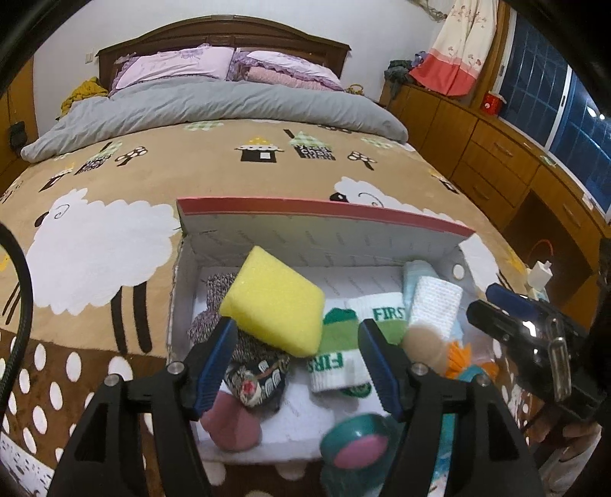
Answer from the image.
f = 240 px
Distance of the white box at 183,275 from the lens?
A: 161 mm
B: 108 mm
A
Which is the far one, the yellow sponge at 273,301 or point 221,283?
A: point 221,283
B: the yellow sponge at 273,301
A
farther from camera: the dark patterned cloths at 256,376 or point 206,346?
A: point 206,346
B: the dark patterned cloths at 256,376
B
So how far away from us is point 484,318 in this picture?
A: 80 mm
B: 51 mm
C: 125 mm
C
